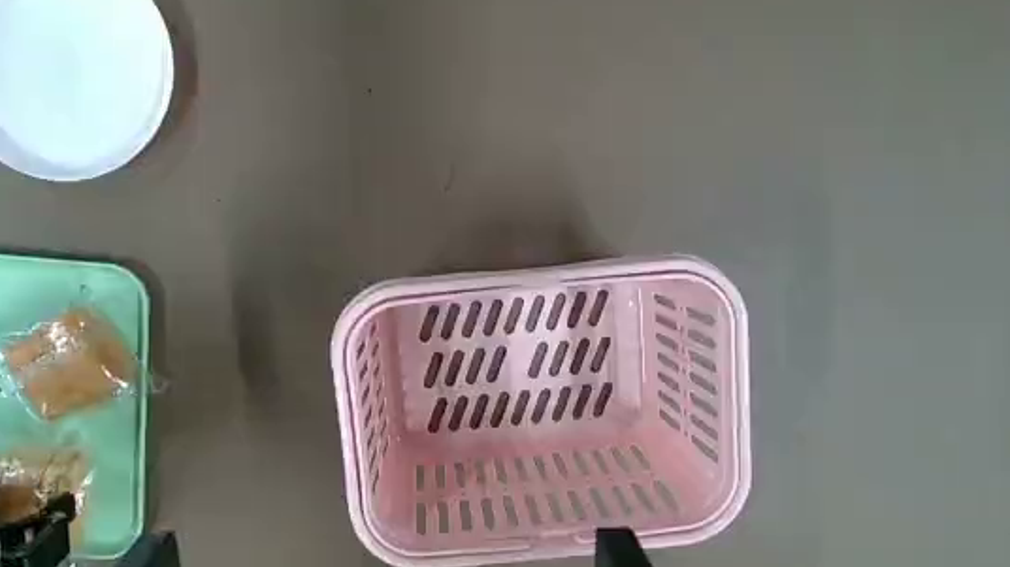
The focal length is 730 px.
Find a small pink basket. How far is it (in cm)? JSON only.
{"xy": [526, 409], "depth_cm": 64.3}
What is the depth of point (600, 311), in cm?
63.1
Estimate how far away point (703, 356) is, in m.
0.529
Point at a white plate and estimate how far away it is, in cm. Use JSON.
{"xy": [57, 46], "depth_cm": 58.9}
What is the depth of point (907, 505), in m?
0.659
